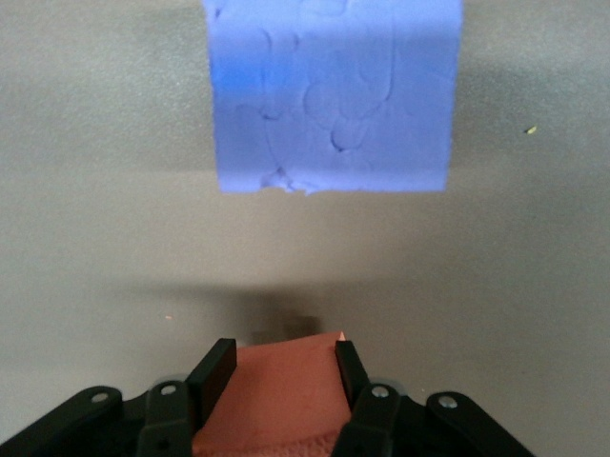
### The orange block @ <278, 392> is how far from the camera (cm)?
Estimated at 13.8 cm.

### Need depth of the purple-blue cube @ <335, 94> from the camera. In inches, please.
3.6 in.

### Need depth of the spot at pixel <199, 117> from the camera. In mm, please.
About 150 mm.

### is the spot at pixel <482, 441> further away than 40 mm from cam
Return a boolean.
true

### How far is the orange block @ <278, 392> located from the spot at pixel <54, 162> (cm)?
The distance is about 13.4 cm.

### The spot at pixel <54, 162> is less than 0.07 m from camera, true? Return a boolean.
false

